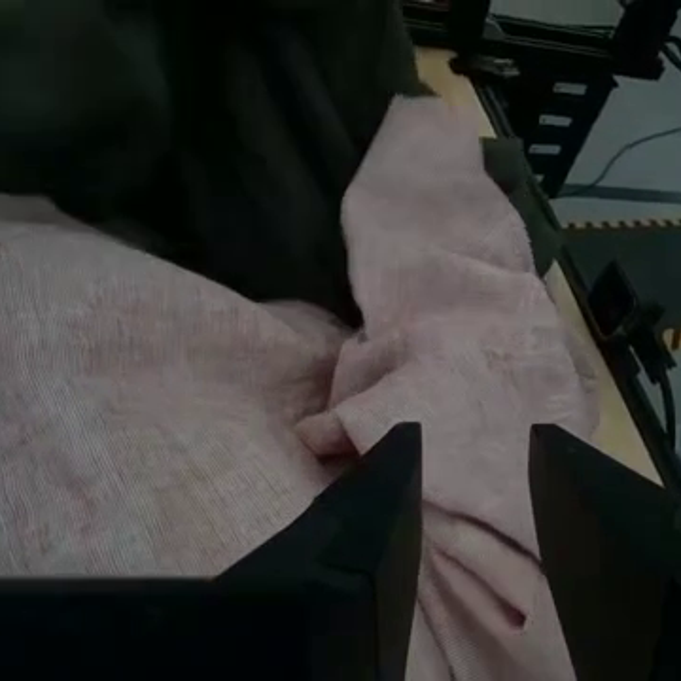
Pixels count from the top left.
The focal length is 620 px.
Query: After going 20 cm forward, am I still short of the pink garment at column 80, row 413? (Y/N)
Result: N.
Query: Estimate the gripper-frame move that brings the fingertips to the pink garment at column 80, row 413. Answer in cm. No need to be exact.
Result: You'd move 13 cm left, 4 cm down and 10 cm forward.
